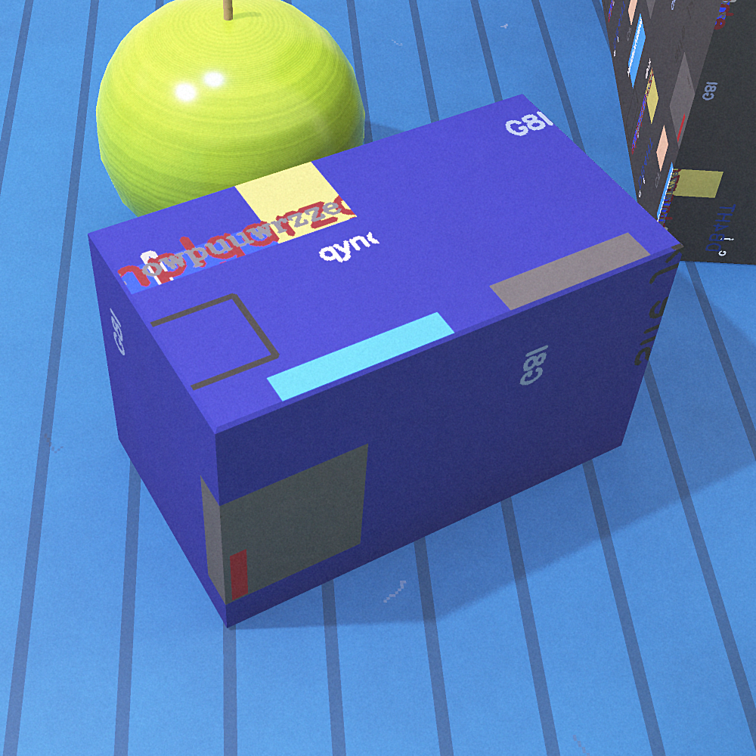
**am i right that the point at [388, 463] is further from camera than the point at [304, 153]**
no

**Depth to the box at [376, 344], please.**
It's about 25.9 cm away.

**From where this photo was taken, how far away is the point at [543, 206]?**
29.0 cm.

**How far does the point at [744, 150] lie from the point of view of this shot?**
That's 35.7 cm.

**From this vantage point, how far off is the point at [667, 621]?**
The camera is 30.4 cm from the point at [667, 621].

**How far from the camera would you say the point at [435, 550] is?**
About 31.3 cm.

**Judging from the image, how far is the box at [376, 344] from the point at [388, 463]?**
About 3.5 cm, straight-line.

